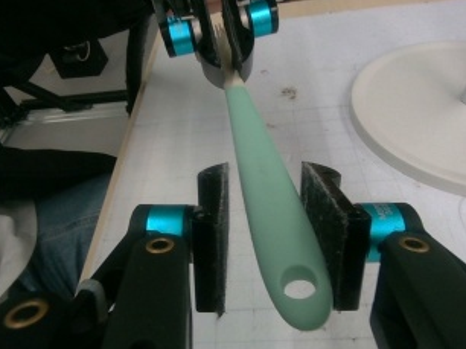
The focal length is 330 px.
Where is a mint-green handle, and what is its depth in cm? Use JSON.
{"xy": [287, 246], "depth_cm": 7.8}
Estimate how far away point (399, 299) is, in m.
0.065
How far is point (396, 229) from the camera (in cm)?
8.0
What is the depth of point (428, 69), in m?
0.334
